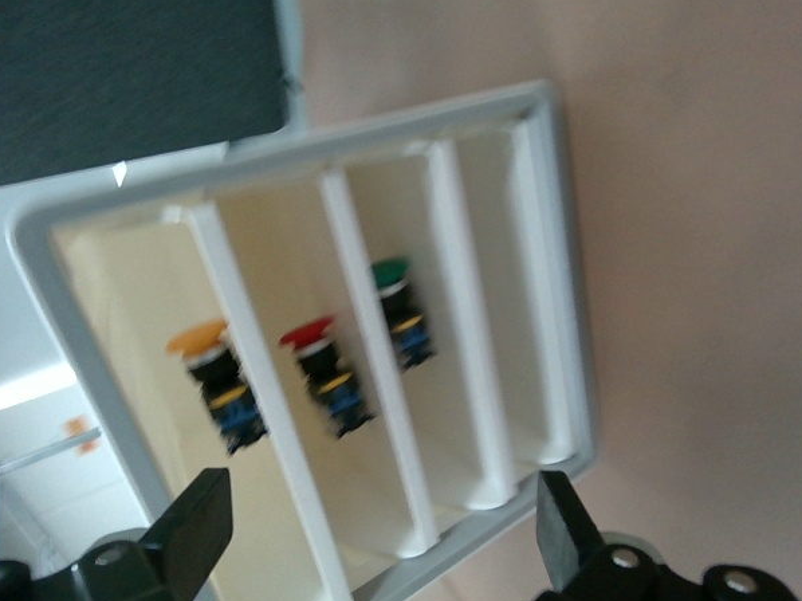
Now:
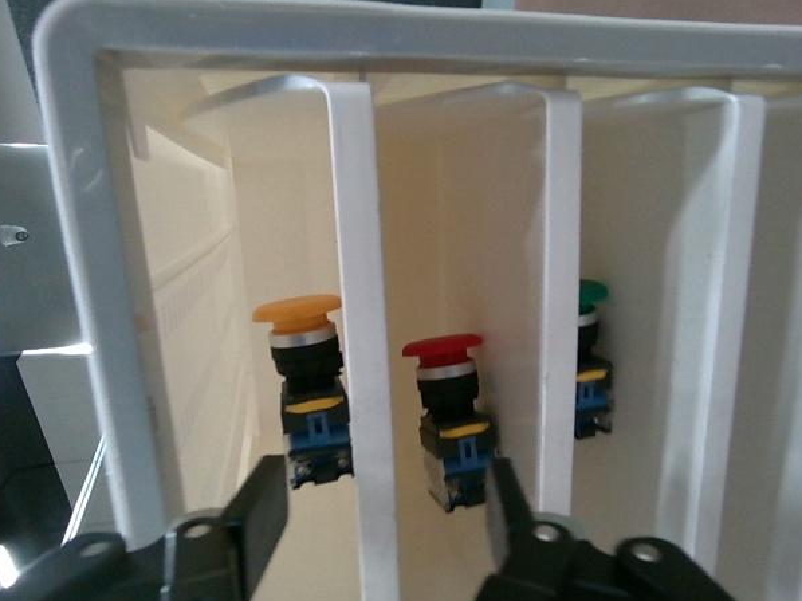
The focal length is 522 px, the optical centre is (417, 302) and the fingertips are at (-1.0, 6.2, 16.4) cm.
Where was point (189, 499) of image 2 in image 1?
[169, 479]
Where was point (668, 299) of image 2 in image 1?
[440, 263]
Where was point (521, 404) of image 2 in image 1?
[362, 357]
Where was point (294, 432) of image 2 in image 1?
[221, 417]
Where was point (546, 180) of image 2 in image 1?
[335, 222]
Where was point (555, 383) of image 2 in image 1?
[376, 338]
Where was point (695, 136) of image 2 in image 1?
[421, 168]
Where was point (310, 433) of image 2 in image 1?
[231, 416]
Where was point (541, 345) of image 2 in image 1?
[361, 317]
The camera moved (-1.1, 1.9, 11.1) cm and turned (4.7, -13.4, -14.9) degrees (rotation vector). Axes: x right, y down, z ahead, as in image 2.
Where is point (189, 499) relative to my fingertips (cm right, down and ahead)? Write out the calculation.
Same point in image 1: (169, 479)
Lens distortion: small
Corrected for the turn = (169, 479) rotated by (-4.7, 13.4, 14.9) degrees = (262, 459)
Disparity in x = 262 - 189 = 73 px
Pixels from centre = 262 - 417 = -155 px
Depth = (focal length · move right - pixels from centre · move ahead) / disparity = (522 · (-1.1) - (-155) · 11.1) / 73 = (-574.2 - (-1720.5)) / 73 = 1146.3 / 73 = 15.7 cm
Right of the camera = (x - centre x) · depth / focal length = (189 - 417) · 15.7 / 522 = -6.9 cm
Down from the camera = (y - centre y) · depth / focal length = (499 - 302) · 15.7 / 522 = 5.9 cm
From the fingertips = (right, down, depth) - fingertips = (-6.9, 5.9, 15.7) - (-1.0, 6.2, 16.4) = (-5.9, -0.3, -0.7) cm
If I closed now, would that point be between the fingertips? no
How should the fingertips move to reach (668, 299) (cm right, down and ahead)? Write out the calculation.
Same point in image 1: (440, 263)
Lens distortion: small
Corrected for the turn = (440, 263) rotated by (-4.7, 13.4, 14.9) degrees = (569, 329)
Disparity in x = 569 - 668 = -99 px
Pixels from centre = 569 - 417 = 152 px
Depth = (focal length · move right - pixels from centre · move ahead) / disparity = (522 · (-1.1) - 152 · 11.1) / (-99) = (-574.2 - 1687.2) / (-99) = -2261.4 / (-99) = 22.8 cm
Right of the camera = (x - centre x) · depth / focal length = (668 - 417) · 22.8 / 522 = 11.0 cm
Down from the camera = (y - centre y) · depth / focal length = (299 - 302) · 22.8 / 522 = -0.1 cm
From the fingertips = (right, down, depth) - fingertips = (11.0, -0.1, 22.8) - (-1.0, 6.2, 16.4) = (12.0, -6.3, 6.4) cm
If I closed now, would that point be between the fingertips? no
